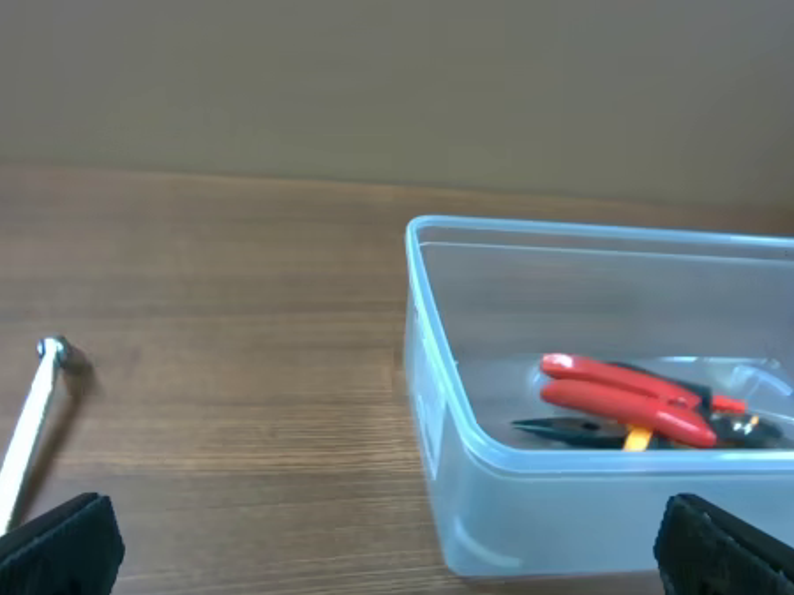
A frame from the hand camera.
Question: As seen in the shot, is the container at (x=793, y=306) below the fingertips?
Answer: no

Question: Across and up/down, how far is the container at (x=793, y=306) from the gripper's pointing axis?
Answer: right: 0.279 m / down: 0.094 m

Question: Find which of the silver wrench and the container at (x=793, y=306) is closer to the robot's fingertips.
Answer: the silver wrench

